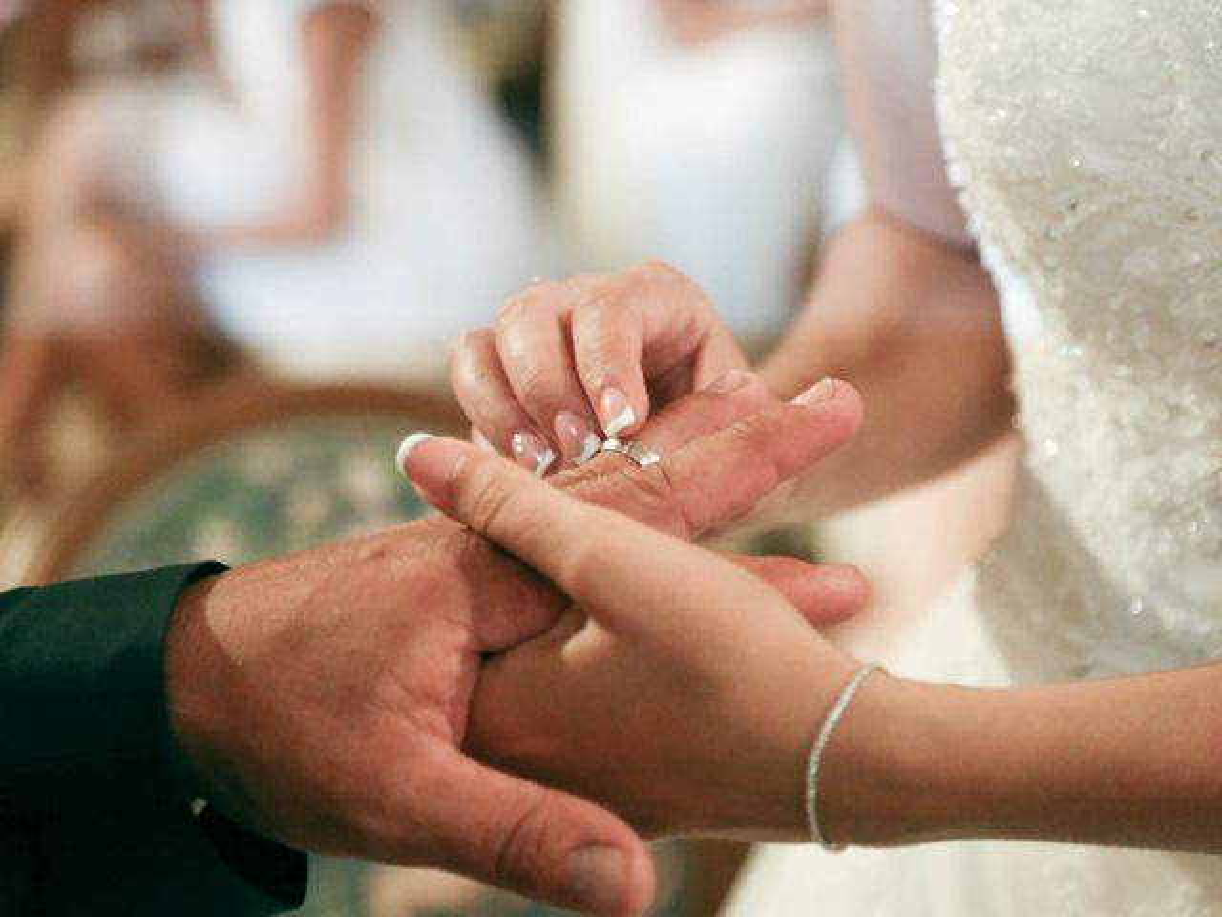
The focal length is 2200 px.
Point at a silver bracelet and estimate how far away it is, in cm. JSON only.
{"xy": [820, 755], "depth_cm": 66.1}
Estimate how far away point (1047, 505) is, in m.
0.870
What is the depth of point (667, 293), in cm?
78.3
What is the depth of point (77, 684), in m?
0.687
